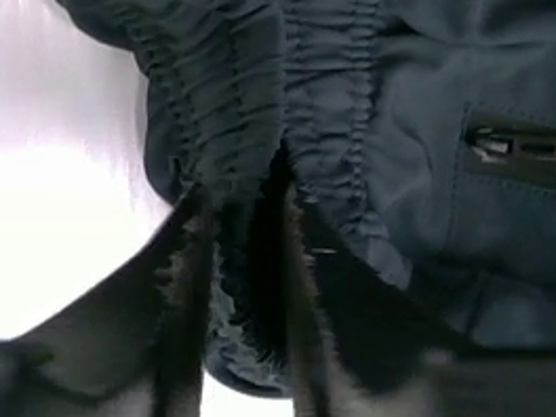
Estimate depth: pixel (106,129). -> 18.1 centimeters.
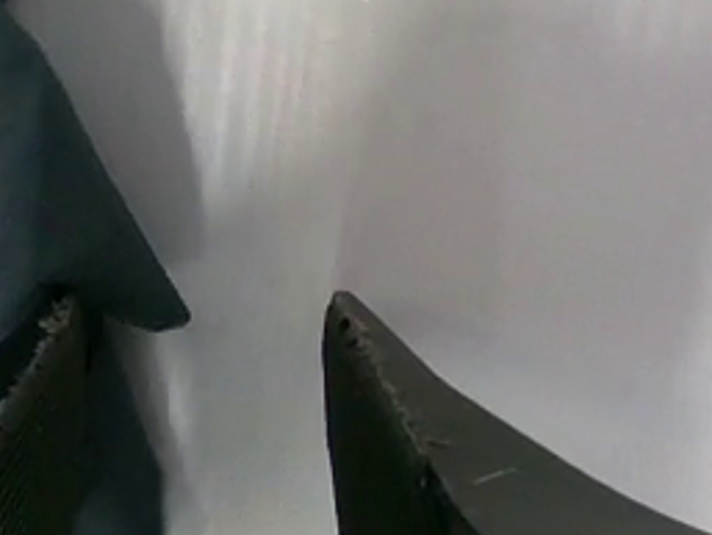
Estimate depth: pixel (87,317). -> 15.4 centimeters.
